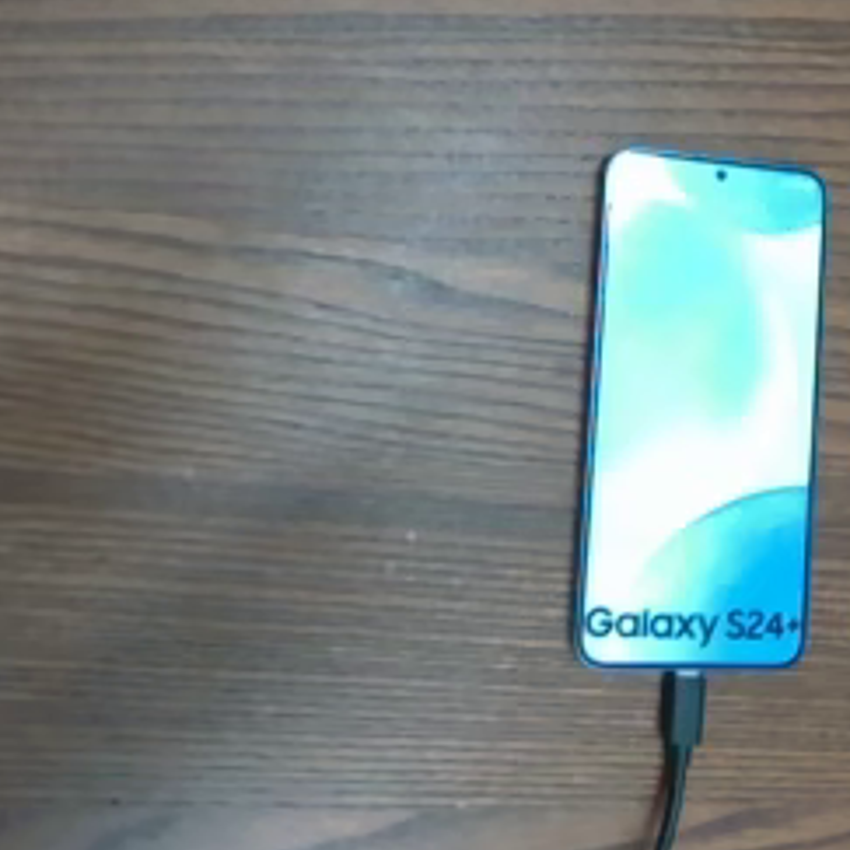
Check the length of the phone near (694, 582). Report lengths in inches. Use a full sentence.
The estimated length of the phone near (694, 582) is 6.2 in.

Estimate depth: the phone near (694, 582). Report lengths in inches. Use a full sentence.
The camera is separated from the phone near (694, 582) by 13.7 in.

